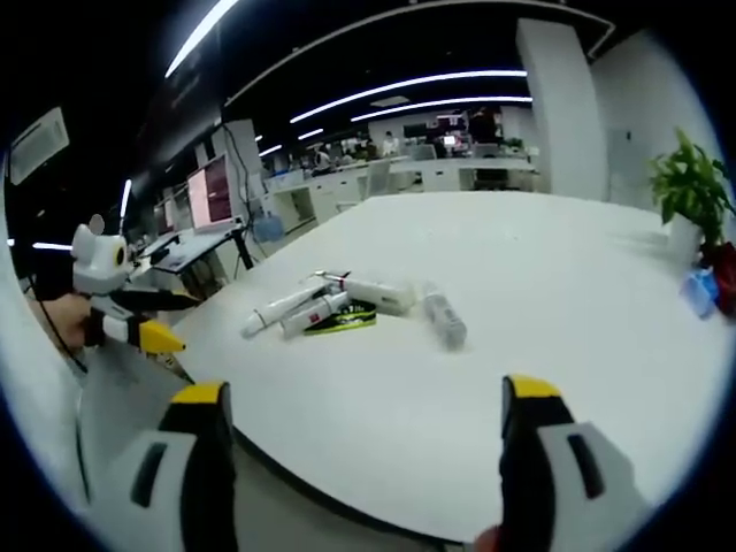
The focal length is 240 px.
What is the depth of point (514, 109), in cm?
370.2
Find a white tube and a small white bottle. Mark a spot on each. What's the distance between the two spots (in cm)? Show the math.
White tube: pixel (277, 309), depth ≈ 41.2 cm
Small white bottle: pixel (323, 307), depth ≈ 38.2 cm
Offset across the image ≈ 9.2 cm
Depth offset = 41.2 - 38.2 = 3.0 cm
Straight-line distance = √(offset across the image² + depth offset²) = √(9.2² + 3.0²) = 9.7 cm
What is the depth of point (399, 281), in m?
0.453
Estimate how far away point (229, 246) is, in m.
1.945
